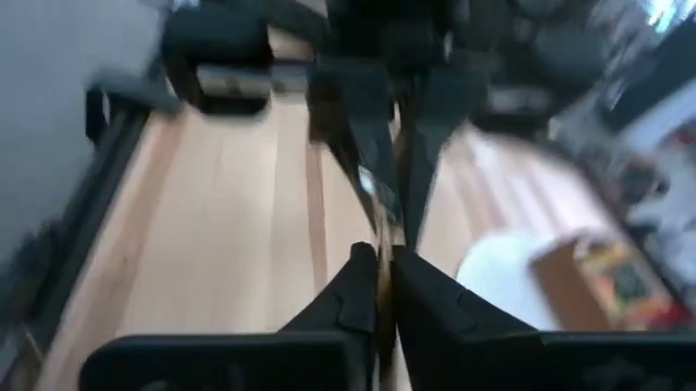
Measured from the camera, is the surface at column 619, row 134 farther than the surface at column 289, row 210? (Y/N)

Y.

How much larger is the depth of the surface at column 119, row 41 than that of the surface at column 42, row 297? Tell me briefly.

Around 135 millimetres deeper.

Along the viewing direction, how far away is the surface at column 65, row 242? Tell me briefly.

Looks like 186 millimetres.

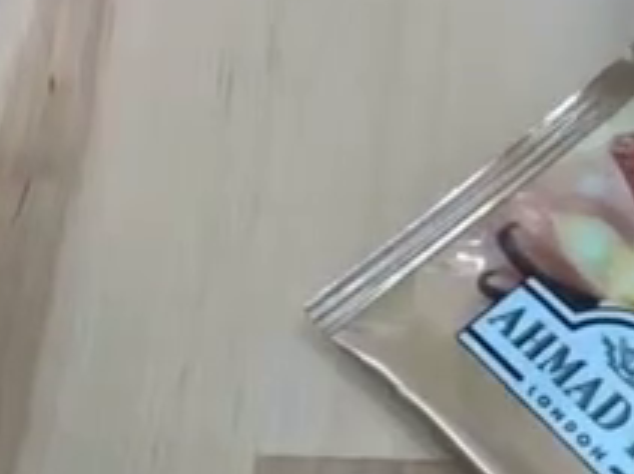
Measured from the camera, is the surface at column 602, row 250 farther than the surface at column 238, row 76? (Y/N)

N.

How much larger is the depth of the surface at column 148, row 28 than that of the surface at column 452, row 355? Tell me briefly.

Around 38 millimetres deeper.

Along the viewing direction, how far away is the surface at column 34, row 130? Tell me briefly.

Looks like 149 millimetres.

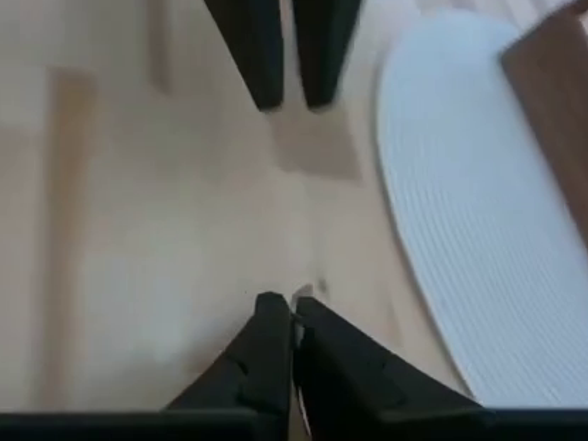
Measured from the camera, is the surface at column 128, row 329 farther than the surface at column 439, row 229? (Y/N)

N.

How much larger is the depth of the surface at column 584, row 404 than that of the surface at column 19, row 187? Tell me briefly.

Around 93 millimetres deeper.

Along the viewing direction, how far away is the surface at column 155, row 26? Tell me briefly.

Looks like 183 millimetres.

